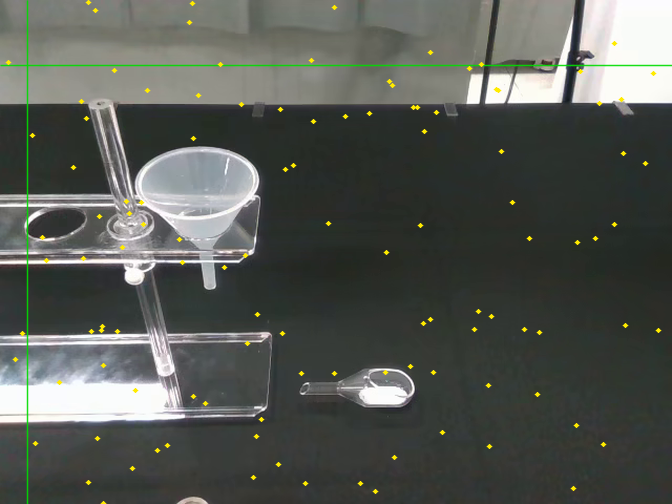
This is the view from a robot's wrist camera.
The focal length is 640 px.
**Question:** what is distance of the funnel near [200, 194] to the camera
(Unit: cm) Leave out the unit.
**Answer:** 50.7

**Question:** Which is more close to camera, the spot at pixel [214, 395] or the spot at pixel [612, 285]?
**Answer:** spot at pixel [214, 395]

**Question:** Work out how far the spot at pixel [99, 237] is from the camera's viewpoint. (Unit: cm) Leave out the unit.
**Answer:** 48.8

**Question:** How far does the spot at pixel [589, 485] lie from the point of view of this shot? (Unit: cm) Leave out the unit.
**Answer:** 54.1

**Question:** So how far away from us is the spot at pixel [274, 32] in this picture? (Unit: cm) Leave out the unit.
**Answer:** 111.9

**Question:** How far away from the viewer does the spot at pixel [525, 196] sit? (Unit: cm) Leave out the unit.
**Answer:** 85.5

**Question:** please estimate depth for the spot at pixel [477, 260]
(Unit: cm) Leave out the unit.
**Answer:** 75.6

